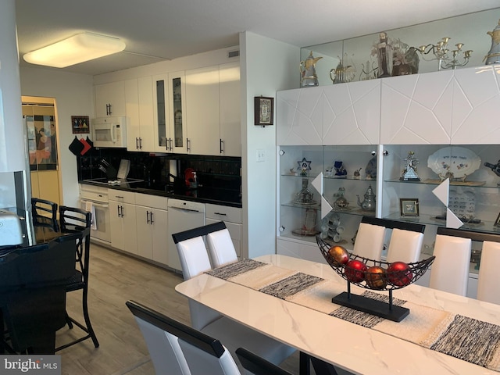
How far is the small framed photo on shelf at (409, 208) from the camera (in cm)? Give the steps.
Opposite edges: (399, 207), (419, 207)
Physical span ≈ 16.8 cm
Apparent span = 419 − 399 = 20 px
Focal length ≈ 380 px
Distance from the camera = focal length × physical span ÷ apparent span = 380 × 16.8 ÷ 20 = 319.2 cm
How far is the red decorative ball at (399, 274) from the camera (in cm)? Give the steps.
Opposite edges: (399, 261), (399, 287)
Physical span ≈ 10.9 cm
Apparent span = 287 − 261 = 26 px
Distance from the camera = focal length × physical span ÷ apparent span = 380 × 10.9 ÷ 26 = 159.3 cm
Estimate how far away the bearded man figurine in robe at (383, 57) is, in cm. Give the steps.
Opposite edges: (379, 33), (385, 77)
Physical span ≈ 36.8 cm
Apparent span = √((385 − 379)² + (77 − 33)²) = 44 px
Distance from the camera = focal length × physical span ÷ apparent span = 380 × 36.8 ÷ 44 = 317.8 cm
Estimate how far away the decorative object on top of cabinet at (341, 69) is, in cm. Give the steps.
Opposite edges: (344, 54), (344, 82)
Physical span ≈ 26.6 cm
Apparent span = 82 − 54 = 28 px
Distance from the camera = focal length × physical span ÷ apparent span = 380 × 26.6 ÷ 28 = 361.0 cm
